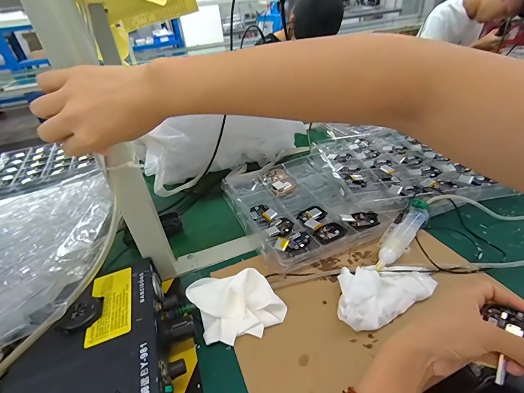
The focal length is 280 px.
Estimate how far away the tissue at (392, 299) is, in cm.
38.8
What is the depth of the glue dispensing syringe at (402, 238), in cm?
43.5
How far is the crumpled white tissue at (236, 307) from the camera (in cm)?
38.8
